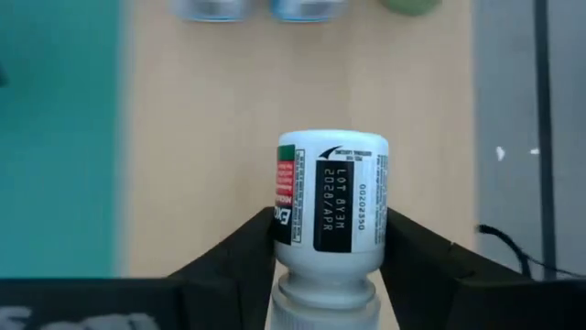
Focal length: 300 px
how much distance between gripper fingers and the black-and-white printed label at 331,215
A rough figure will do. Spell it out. Three centimetres.
